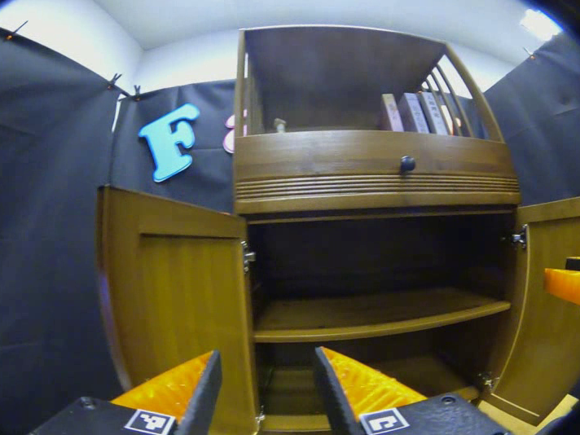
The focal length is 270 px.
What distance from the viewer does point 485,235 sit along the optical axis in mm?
468

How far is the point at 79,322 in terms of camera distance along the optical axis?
0.523m

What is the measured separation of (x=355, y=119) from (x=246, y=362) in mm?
860

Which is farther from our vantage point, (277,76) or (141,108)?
(141,108)

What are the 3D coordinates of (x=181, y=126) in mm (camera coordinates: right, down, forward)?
(-406, -404, 881)

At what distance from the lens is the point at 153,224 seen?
17.2cm

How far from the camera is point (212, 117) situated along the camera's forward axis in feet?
3.004

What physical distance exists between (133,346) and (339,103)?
0.908 m

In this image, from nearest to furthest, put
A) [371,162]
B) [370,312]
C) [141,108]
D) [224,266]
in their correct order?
[224,266]
[371,162]
[370,312]
[141,108]

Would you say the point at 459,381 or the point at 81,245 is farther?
the point at 81,245

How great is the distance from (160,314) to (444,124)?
0.786 m

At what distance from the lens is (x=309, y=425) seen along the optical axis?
358mm

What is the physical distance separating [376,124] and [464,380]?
3.112 feet

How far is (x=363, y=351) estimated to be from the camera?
2.181ft

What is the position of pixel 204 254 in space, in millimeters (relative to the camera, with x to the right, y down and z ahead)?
(-88, 43, 257)

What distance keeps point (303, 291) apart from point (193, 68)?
1.706 meters

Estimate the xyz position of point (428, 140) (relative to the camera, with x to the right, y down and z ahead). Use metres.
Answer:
(0.240, -0.155, 0.388)

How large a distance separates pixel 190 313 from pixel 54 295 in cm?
63.3

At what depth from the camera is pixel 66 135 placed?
1.806 ft

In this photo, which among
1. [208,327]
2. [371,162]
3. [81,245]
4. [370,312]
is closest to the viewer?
[208,327]

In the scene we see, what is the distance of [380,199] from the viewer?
0.368 meters

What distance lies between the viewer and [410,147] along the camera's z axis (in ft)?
1.264
